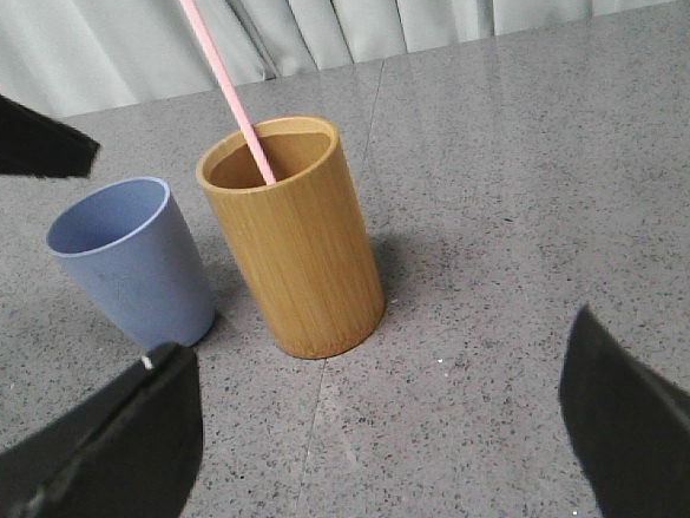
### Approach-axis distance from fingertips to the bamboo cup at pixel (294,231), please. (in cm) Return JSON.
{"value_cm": 18.9}

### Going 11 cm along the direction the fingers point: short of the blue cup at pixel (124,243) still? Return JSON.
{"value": true}

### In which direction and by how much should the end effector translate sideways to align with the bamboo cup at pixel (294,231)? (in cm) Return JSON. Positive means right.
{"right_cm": -4.2}

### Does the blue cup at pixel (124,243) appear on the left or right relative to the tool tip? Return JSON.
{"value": "left"}

